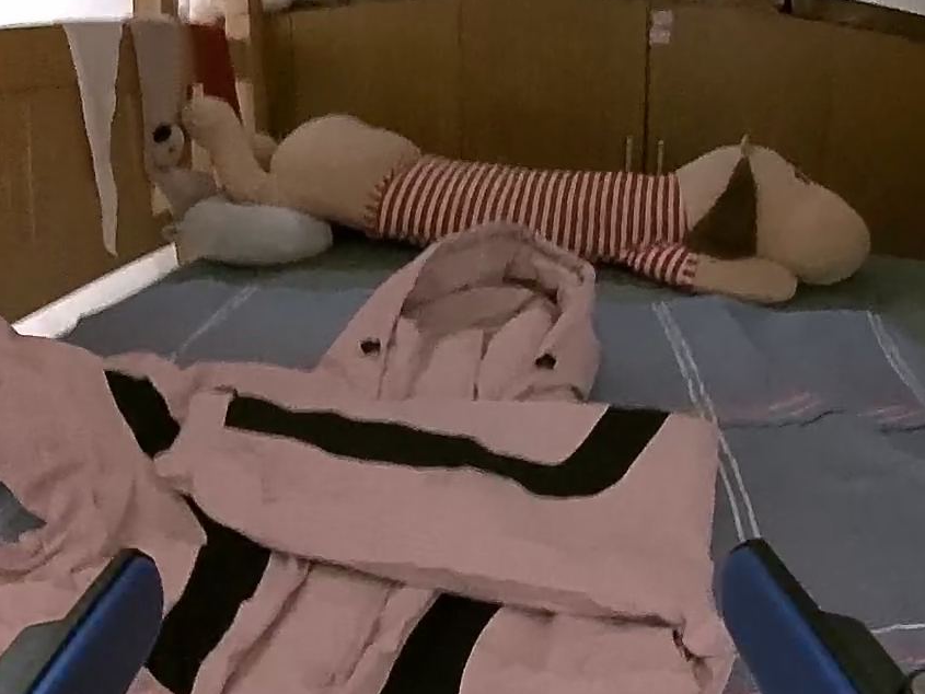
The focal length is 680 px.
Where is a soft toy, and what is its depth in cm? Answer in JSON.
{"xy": [736, 221], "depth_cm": 94.2}
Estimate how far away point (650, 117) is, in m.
1.234
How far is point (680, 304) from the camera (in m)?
0.897
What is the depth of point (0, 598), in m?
0.325
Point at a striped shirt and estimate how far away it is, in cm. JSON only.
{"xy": [608, 217], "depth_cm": 103.2}
